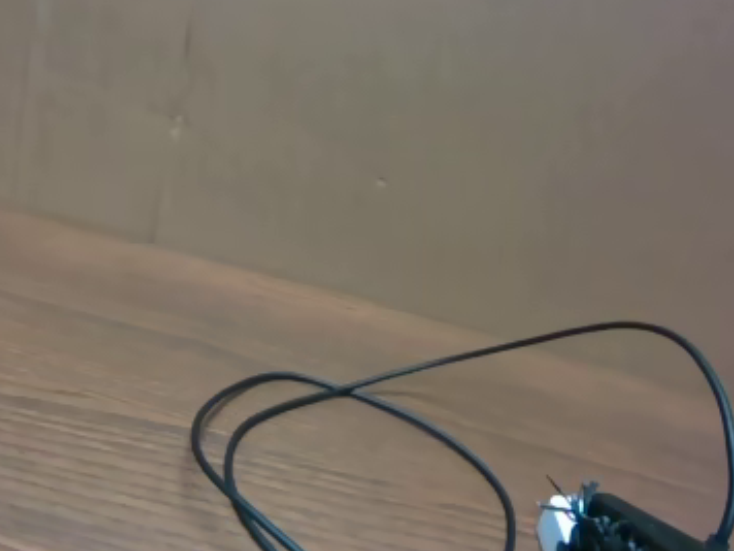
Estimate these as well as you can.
camera depth of the spot at pixel (46,399) (centimetres) ... 37.8
depth of the spot at pixel (147,11) (centimetres) ... 55.8
nearest to cam (the spot at pixel (464,221)|the spot at pixel (689,490)) ... spot at pixel (689,490)
